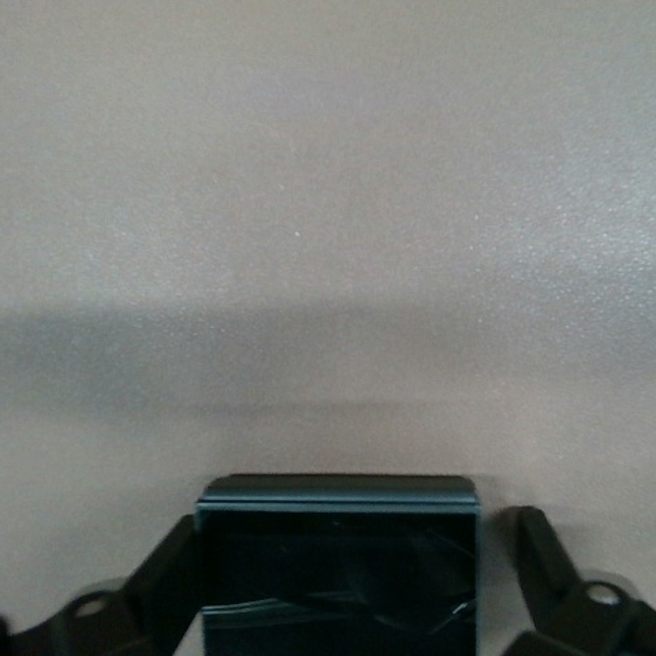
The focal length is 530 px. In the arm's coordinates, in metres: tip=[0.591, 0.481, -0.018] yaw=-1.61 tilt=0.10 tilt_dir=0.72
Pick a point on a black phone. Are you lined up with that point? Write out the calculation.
Black phone: pixel (340, 576)
Going straight down, the gripper lands at: (366, 522)
Offset right in the picture: about -0.002 m
Offset up in the picture: about 0.000 m
Picture right, in the arm's axes = (cos(yaw), sin(yaw)) = (cos(-1.61), sin(-1.61)) = (-0.039, -0.999)
Picture up, in the arm's axes = (-sin(yaw), cos(yaw)) = (0.999, -0.039)
Move = offset right * picture right + offset up * picture up = -0.002 * (-0.039, -0.999) + 0.000 * (0.999, -0.039) = (0.000, 0.002) m
Goal = tip + move = (0.591, 0.481) + (0.000, 0.002) = (0.591, 0.483) m
Distance to move = sqrt(0.000^2 + 0.002^2) = 0.002 m
Lined up (within 0.02 m)? 0.002 < 0.02, so yes
